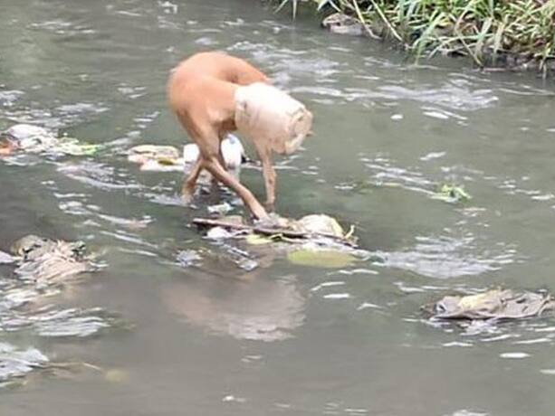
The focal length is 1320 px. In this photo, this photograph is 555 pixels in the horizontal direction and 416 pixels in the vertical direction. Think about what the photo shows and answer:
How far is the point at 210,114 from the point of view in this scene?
5947 mm

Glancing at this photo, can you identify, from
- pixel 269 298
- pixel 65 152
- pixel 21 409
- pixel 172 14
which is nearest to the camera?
pixel 21 409

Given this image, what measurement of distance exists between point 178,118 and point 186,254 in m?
0.78

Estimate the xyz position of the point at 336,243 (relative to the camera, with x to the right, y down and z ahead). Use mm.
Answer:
(261, 159, 5835)

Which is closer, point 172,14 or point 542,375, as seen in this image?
point 542,375

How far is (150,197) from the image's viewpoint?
6569mm

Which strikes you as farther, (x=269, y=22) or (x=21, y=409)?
(x=269, y=22)

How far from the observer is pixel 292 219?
6179 millimetres

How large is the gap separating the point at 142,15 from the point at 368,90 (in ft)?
11.5

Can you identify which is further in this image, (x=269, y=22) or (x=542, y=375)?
(x=269, y=22)

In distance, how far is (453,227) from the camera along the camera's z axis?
6106 millimetres

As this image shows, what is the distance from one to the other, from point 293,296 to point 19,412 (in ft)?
4.99

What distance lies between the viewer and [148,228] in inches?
241

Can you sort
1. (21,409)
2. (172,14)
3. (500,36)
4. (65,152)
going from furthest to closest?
(172,14) → (500,36) → (65,152) → (21,409)

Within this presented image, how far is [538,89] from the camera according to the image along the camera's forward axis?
29.9 feet

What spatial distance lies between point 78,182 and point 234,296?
1.83 metres

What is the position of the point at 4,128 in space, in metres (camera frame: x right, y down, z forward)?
(-1.61, -0.47, 7.76)

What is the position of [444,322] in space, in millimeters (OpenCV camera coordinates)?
(625, 427, 4904)

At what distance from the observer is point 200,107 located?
19.5ft

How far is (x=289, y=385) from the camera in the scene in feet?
14.2

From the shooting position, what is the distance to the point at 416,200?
6540 millimetres

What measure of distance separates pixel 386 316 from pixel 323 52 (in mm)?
5495

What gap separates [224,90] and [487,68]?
419 cm
